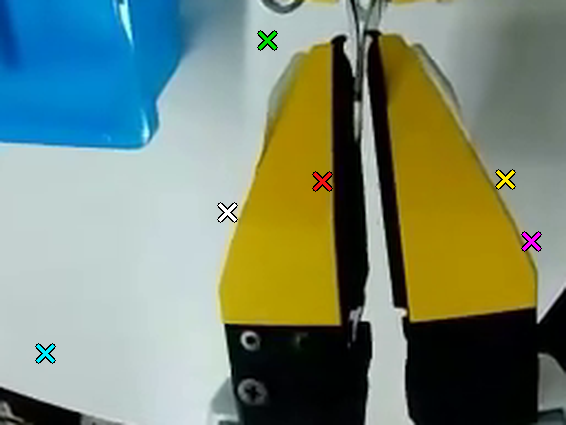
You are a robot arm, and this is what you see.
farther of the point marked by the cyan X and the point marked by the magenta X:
the point marked by the cyan X
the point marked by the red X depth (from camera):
7 cm
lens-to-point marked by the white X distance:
26 cm
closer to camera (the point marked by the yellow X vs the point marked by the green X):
the point marked by the green X
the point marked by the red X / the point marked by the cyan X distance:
52 cm
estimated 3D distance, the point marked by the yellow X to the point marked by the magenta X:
5 cm
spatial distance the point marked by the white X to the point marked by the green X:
11 cm
